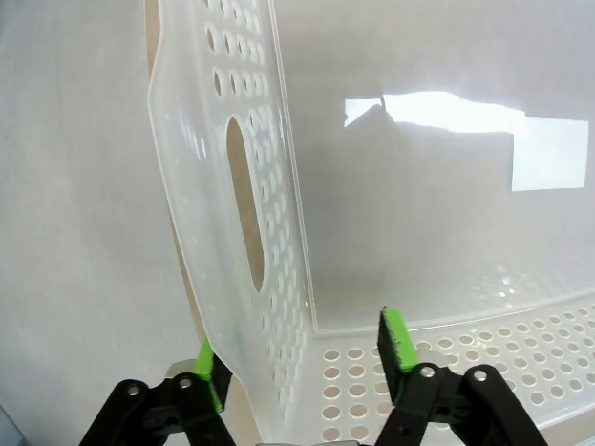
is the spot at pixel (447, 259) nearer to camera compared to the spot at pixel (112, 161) yep
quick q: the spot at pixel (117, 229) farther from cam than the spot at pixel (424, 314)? yep
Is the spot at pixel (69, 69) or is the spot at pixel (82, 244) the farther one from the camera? the spot at pixel (82, 244)
